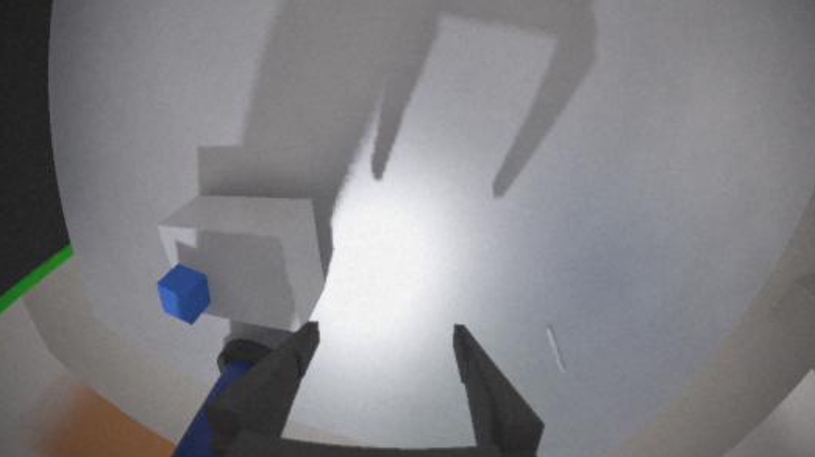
[INFO] the driver bit side relative to gripper (left/right): right
[INFO] fingertips to the cube located at (185, 294) (millimetres): 127
[INFO] TCP centering move for the box located at (250, 256) (millimetres): 81 left, then 33 up
[INFO] the point at (131, 3) left or right of hand: left
[INFO] in-hand camera vertical offset from the tool axis to the driver bit (millimetres): 66 down
[INFO] planar end effector move to the point at (572, 446) (millimetres): 217 right, then 257 down
